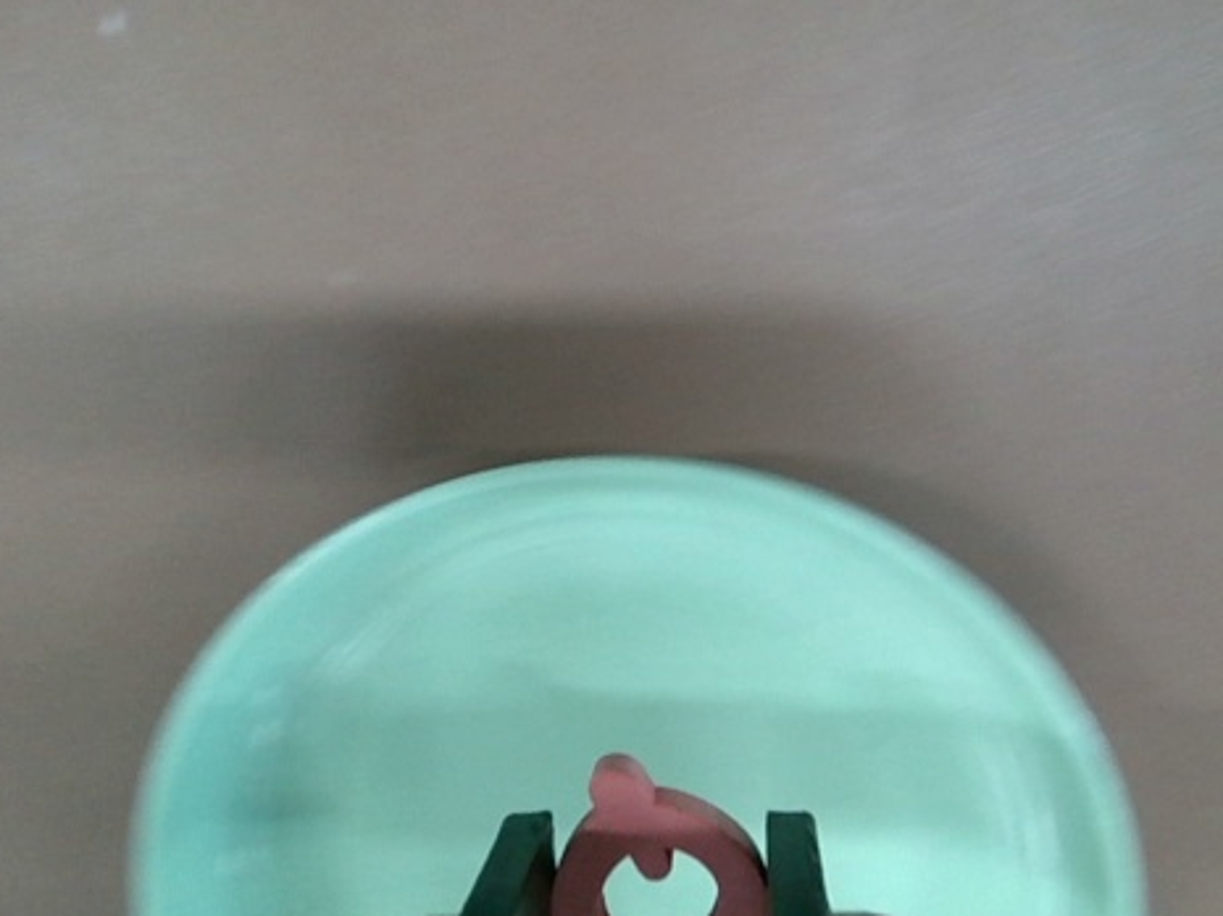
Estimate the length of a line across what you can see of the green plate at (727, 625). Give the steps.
Real span ~ 17.7 cm
Edges: (165, 723), (1096, 728)
Span in pixels = sqrt((1096 - 165)**2 + (728 - 723)**2) = 931 px
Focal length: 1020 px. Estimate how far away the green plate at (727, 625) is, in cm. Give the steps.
Depth = focal length * real span / span in pixels = 1020 * 17.7 / 931 = 19.4 cm
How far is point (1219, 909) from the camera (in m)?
0.219
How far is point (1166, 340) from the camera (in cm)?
19.5
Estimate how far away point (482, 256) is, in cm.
19.9
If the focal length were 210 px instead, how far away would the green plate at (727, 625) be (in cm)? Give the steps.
Depth = focal length * real span / span in pixels = 210 * 17.7 / 931 = 4.0 cm
